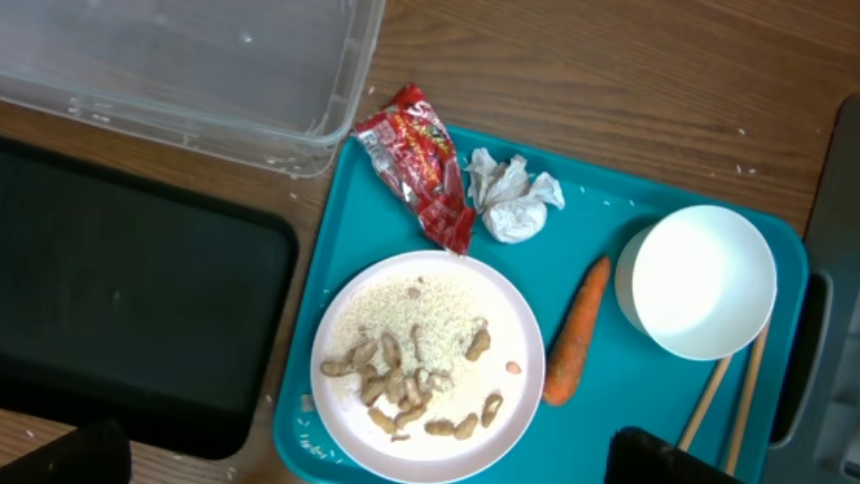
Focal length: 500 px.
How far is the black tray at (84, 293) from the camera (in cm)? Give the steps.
Physical size ≈ 20.0 cm
Edge pixels: (49, 416), (120, 172)
Apparent size = √((120 - 49)² + (416 - 172)²) = 254 px
Depth = focal length × physical size / apparent size = 500 × 20.0 / 254 = 39.4 cm
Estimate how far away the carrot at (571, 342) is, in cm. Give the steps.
Physical size ≈ 12.0 cm
Edge pixels: (554, 405), (594, 264)
Apparent size = √((594 - 554)² + (405 - 264)²) = 147 px
Depth = focal length × physical size / apparent size = 500 × 12.0 / 147 = 40.8 cm
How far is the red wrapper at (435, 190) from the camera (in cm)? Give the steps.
Physical size ≈ 12.0 cm
Edge pixels: (385, 109), (468, 243)
Apparent size = √((468 - 385)² + (243 - 109)²) = 158 px
Depth = focal length × physical size / apparent size = 500 × 12.0 / 158 = 38.0 cm
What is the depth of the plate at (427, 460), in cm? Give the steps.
Physical size ≈ 18.6 cm
Edge pixels: (344, 451), (511, 283)
Apparent size = √((511 - 344)² + (451 - 283)²) = 237 px
Depth = focal length × physical size / apparent size = 500 × 18.6 / 237 = 39.2 cm
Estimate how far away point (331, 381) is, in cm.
39.8
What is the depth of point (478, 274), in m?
0.399
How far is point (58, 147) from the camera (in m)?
0.393
